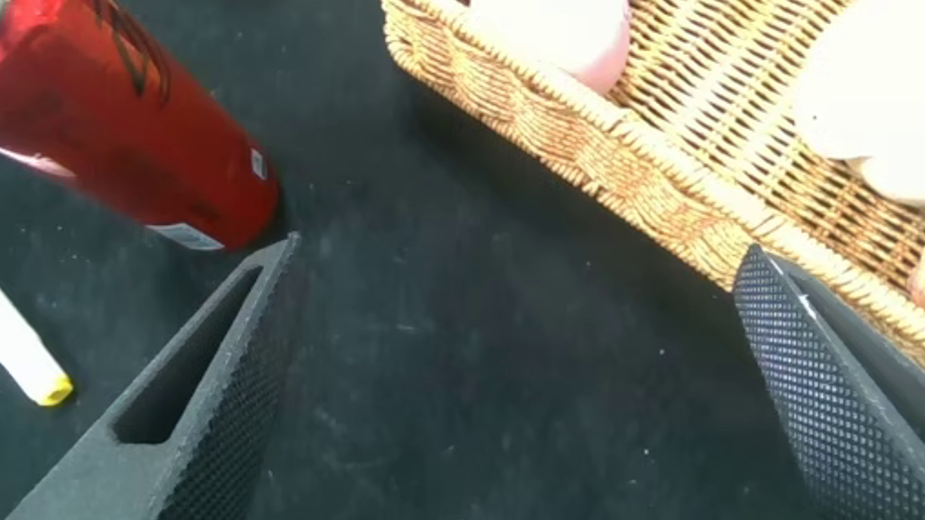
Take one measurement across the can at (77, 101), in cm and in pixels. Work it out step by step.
Real size ≈ 5.1 cm
Endpoints: (43, 172), (123, 11)
Apparent size = √((123 - 43)² + (172 - 11)²) = 180 px
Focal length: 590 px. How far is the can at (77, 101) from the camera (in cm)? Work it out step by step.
Depth = focal length · real size / apparent size = 590 · 5.1 / 180 = 16.7 cm
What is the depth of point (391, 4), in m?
0.247
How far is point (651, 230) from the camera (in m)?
0.242
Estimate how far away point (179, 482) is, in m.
0.072
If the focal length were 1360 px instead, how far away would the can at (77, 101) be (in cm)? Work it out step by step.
Depth = focal length · real size / apparent size = 1360 · 5.1 / 180 = 38.5 cm
